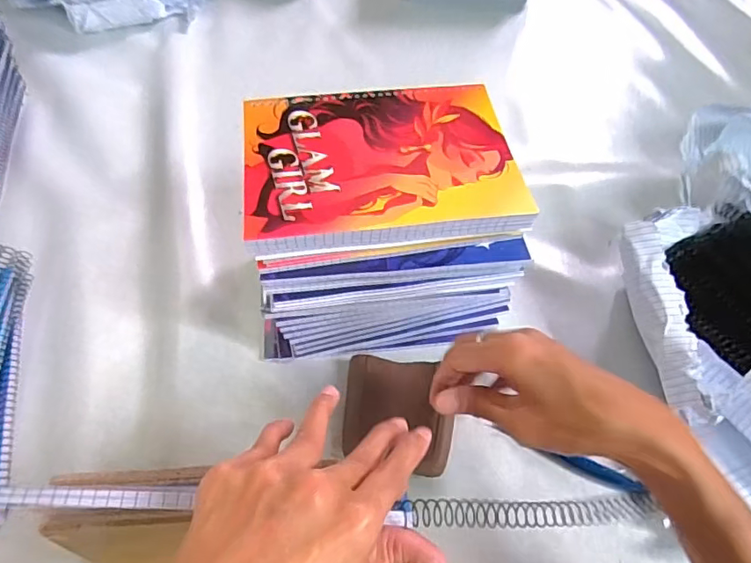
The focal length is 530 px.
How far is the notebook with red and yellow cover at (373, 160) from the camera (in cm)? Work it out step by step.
Opposite edges: (243, 194), (518, 166)
Physical size ≈ 20.5 cm
Size in the image = √((518 - 243)² + (194 - 166)²) = 276 px
Distance = focal length · physical size / size in the image = 530 · 20.5 / 276 = 39.4 cm
